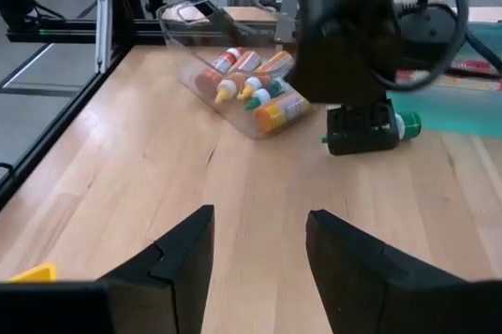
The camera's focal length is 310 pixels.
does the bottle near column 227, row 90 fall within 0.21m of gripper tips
No
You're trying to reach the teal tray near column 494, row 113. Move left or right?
right
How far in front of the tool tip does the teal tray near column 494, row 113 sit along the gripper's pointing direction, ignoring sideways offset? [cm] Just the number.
26
